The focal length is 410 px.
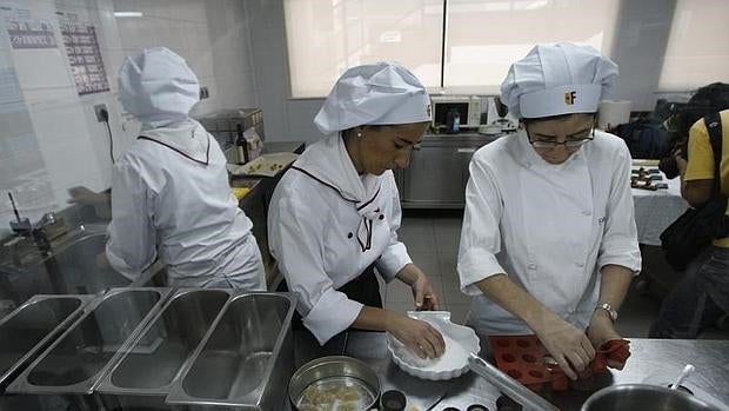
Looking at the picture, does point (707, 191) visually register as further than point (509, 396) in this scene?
Yes

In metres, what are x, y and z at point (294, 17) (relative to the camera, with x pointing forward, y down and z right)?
(3.85, -1.76, -0.65)

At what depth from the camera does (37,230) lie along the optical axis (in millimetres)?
1395

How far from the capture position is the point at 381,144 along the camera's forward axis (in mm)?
1045

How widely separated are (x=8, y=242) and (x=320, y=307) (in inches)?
42.4

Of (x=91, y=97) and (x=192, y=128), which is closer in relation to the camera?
(x=192, y=128)

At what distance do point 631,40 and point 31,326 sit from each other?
176 inches

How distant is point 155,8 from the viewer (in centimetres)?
242

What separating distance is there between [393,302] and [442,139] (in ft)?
5.36

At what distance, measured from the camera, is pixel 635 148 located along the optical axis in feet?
10.3

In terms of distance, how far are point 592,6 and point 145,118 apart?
379 centimetres

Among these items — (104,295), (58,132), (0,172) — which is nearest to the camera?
(104,295)

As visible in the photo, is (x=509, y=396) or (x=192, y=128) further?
(x=192, y=128)

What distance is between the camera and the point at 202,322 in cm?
100

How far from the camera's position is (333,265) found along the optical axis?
3.66ft

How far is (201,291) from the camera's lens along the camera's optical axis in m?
0.97

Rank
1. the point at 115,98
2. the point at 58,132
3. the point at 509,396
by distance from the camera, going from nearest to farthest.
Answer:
1. the point at 509,396
2. the point at 58,132
3. the point at 115,98

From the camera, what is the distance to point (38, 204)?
148cm

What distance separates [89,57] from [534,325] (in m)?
2.07

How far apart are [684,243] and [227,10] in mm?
3537

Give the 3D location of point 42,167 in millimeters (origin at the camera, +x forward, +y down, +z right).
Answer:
(1522, -139, -1185)

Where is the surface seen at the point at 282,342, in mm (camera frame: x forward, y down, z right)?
(766, 253, -151)

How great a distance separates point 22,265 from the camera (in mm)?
1280
